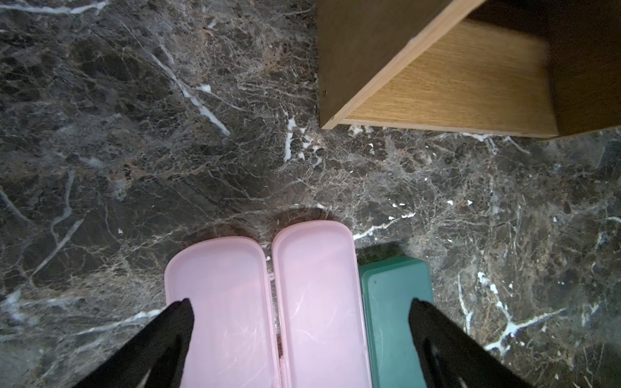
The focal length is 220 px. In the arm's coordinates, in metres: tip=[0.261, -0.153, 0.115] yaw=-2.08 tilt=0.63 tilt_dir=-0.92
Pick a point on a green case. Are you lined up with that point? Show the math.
Green case: at (395, 280)
Where the gripper would land, going straight down: (276, 265)
Error right in the picture ≈ 0.105 m
Error up in the picture ≈ -0.018 m
Picture right, in the arm's axes = (cos(yaw), sin(yaw)) = (cos(-2.08), sin(-2.08)) = (-0.487, -0.873)
Picture up, in the arm's axes = (-sin(yaw), cos(yaw)) = (0.873, -0.487)
Move = error right × picture right + error up × picture up = 0.105 × (-0.487, -0.873) + (-0.018) × (0.873, -0.487) = (-0.067, -0.083) m
New position = tip + move = (0.261, -0.153) + (-0.067, -0.083) = (0.194, -0.236) m
Length of the move = √((-0.067)² + (-0.083)²) = 0.107 m
Lined up (within 0.02 m)? 0.107 ≥ 0.02, so no
